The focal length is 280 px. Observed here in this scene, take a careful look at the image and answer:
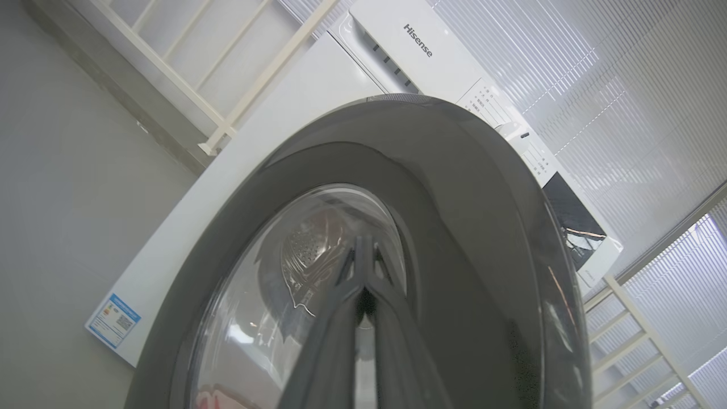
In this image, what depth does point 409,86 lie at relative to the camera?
1.310 feet

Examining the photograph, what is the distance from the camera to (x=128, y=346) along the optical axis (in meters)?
0.495

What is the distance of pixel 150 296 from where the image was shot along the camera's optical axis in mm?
469

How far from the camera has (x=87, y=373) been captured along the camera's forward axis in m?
0.449

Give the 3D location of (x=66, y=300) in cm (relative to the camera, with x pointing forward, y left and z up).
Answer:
(50.3, 57.7, -19.9)

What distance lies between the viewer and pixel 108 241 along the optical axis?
66.3cm

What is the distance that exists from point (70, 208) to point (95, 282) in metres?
0.226

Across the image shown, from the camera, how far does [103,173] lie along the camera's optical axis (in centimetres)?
79.4

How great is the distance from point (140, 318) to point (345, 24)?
0.600 meters

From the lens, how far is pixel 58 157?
0.714 metres

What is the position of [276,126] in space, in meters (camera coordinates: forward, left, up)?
(0.395, 0.124, 0.102)

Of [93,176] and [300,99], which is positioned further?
[93,176]

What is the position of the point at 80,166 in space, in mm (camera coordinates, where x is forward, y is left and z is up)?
(752, 808, 90)

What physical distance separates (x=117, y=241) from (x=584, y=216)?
100.9 cm

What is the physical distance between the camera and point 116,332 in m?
0.490

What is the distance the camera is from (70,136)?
788 mm

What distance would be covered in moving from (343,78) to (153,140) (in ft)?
3.474

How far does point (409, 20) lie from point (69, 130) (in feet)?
3.426

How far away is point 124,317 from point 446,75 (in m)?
0.682
